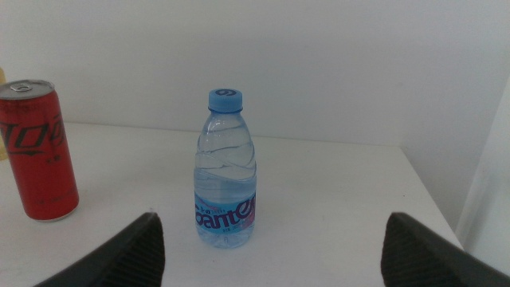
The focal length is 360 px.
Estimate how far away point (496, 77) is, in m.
0.567
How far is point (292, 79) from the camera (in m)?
0.605
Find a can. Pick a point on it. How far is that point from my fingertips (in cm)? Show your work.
Where the fingertips would meet: pixel (275, 239), depth ≈ 11.9 cm
Can: pixel (37, 151), depth ≈ 36.8 cm
Ahead = object depth − fingertip depth = 36.8 − 11.9 = 24.9 cm
Right of the fingertips ≈ -22.8 cm
Down from the fingertips ≈ -2.2 cm
Straight-line distance = √(ahead² + right² + down²) = √(24.9² + (-22.8)² + (-2.2)²) = 33.8 cm
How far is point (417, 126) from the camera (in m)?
0.617
